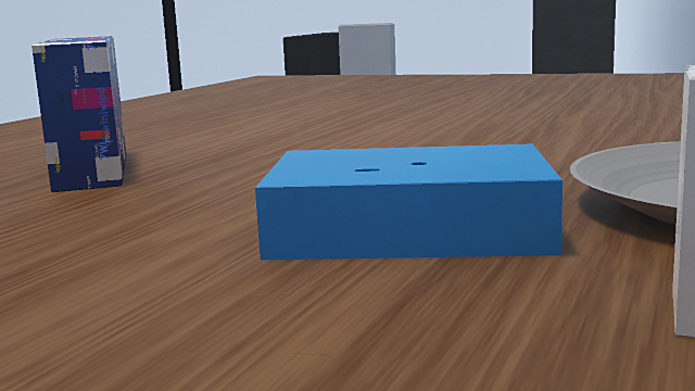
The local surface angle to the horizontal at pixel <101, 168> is 90°.
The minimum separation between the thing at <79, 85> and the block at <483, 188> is 5.8 inches.
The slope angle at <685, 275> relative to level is 90°.
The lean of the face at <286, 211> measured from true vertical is 0°.
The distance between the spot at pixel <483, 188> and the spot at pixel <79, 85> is 11.6 inches.
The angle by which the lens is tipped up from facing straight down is 77°.
